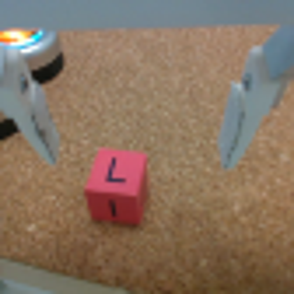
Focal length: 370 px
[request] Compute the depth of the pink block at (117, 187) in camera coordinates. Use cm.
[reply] Depth: 22.5 cm.
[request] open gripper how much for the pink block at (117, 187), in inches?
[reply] I'd say 1.4 in.
